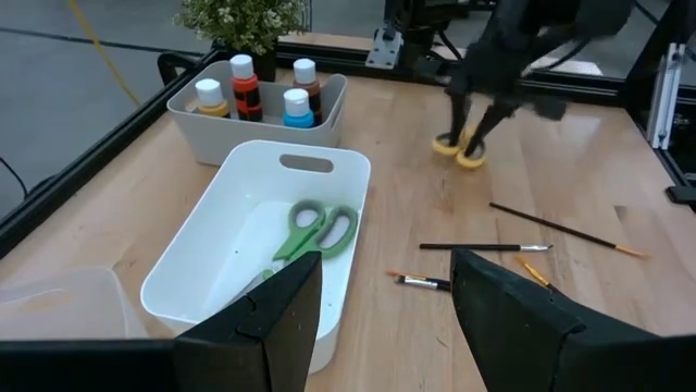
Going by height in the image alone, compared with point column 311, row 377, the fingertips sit higher.
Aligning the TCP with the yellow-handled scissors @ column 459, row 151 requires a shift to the right.
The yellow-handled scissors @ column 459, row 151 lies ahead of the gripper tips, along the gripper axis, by 13.9 inches.
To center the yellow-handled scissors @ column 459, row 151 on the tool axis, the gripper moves 5.1 inches right and 1.6 inches down.
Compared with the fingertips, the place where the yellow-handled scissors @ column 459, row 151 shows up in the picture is higher.
